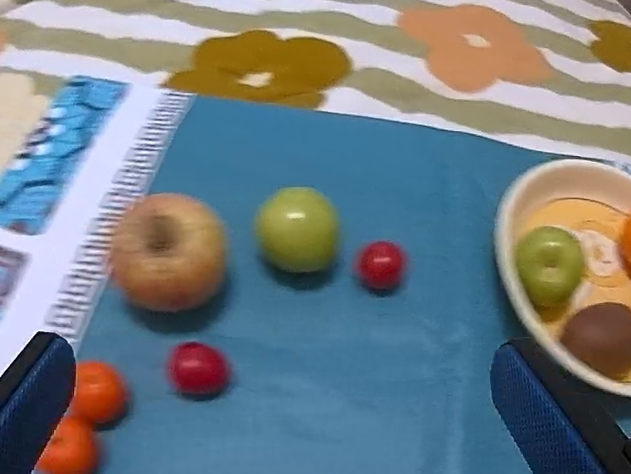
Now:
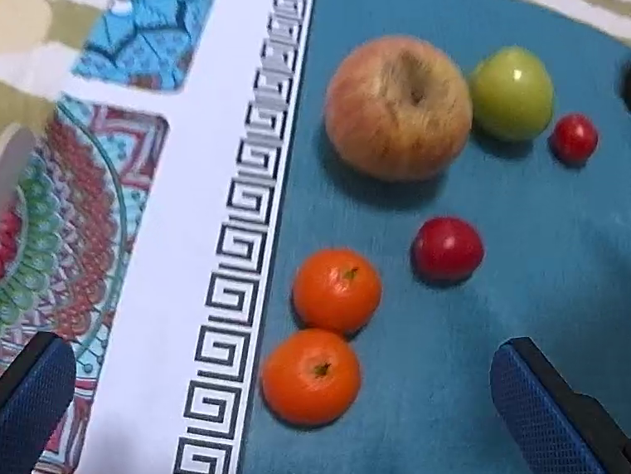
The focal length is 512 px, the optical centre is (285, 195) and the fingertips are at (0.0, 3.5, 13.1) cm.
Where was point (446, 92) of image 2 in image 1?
[187, 241]
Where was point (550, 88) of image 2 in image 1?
[333, 223]
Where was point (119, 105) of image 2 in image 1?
out of view
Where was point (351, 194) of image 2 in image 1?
[140, 319]
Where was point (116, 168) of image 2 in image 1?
out of view
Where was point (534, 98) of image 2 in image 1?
[309, 234]
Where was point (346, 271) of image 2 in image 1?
[96, 379]
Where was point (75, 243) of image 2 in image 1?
out of view
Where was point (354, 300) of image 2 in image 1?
[100, 401]
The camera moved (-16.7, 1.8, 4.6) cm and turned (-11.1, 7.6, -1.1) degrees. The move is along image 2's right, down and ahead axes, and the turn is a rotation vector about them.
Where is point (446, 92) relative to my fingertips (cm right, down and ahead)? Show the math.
In image 1: (187, 241)
Lens distortion: small
Without the rotation = (187, 241) rotated by (11.1, -7.6, 1.1) degrees = (114, 139)
Disparity in x = 114 − 446 = -332 px
Pixels from centre = 114 − 285 = -171 px
Depth = (focal length × move right − pixels from centre × move ahead) / disparity = (512 × (-16.7) − (-171) × 4.6) / (-332) = (-8550.4 − (-786.6)) / (-332) = -7763.8 / (-332) = 23.4 cm
Right of the camera ≈ 7.7 cm
Down from the camera ≈ -4.9 cm
Offset = (right, down, depth) − fingertips = (7.7, -4.9, 23.4) − (0.0, 3.5, 13.1) = (7.7, -8.4, 10.3) cm
If I closed now, would that point be between the fingertips? no
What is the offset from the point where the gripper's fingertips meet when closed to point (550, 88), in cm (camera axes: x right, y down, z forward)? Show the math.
In image 1: (333, 223)
Lens distortion: too large to triangulate
Depth by eye ≈ 25.8 cm
Right of the camera ≈ 15.0 cm
Down from the camera ≈ -6.1 cm
Offset = (right, down, depth) − fingertips = (15.0, -6.1, 25.8) − (0.0, 3.5, 13.1) = (15.0, -9.6, 12.7) cm
If I closed now, would that point be between the fingertips? no
